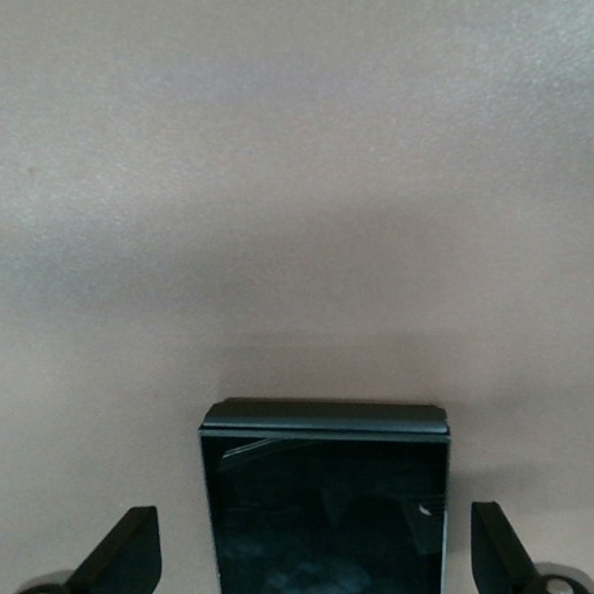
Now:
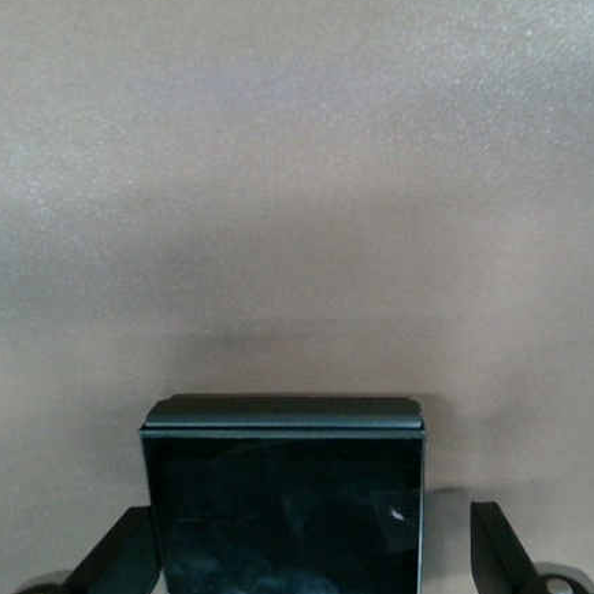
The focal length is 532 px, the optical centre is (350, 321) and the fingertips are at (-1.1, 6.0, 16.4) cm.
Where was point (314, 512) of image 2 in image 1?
[349, 506]
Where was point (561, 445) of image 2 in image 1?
[573, 438]
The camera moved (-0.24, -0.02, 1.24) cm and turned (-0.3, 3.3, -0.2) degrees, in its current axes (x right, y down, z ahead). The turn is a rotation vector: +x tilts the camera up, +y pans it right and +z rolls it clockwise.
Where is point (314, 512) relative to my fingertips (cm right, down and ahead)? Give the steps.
Match in image 1: (349, 506)
Lens distortion: small
Corrected for the turn = (349, 506) rotated by (0.3, -3.3, 0.2) degrees = (318, 503)
Shift in y = 503 − 512 = -9 px, too small to triangulate
Depth ≈ 13.0 cm
Right of the camera = (x − centre x) × depth / focal length = (314 − 350) × 13.0 / 532 = -0.9 cm
Down from the camera = (y − centre y) × depth / focal length = (512 − 321) × 13.0 / 532 = 4.7 cm
From the fingertips = (right, down, depth) − fingertips = (-0.9, 4.7, 13.0) − (-1.1, 6.0, 16.4) = (0.2, -1.3, -3.4) cm
Between the fingers? maybe
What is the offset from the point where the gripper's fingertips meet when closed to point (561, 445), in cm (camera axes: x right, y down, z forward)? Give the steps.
Match in image 1: (573, 438)
Lens distortion: small
Corrected for the turn = (573, 438) rotated by (0.3, -3.3, 0.2) degrees = (537, 433)
Shift in x = 537 − 561 = -24 px
Pixels from centre = 537 − 350 = 187 px
Depth = (focal length × move right − pixels from centre × move ahead) / shift = (532 × (-0.24) − 187 × 1.24) / (-24) = (-127.68 − 231.88) / (-24) = -359.56 / (-24) = 15.0 cm
Right of the camera = (x − centre x) × depth / focal length = (561 − 350) × 15.0 / 532 = 5.9 cm
Down from the camera = (y − centre y) × depth / focal length = (445 − 321) × 15.0 / 532 = 3.5 cm
From the fingertips = (right, down, depth) − fingertips = (5.9, 3.5, 15.0) − (-1.1, 6.0, 16.4) = (7.0, -2.5, -1.4) cm
Between the fingers? no
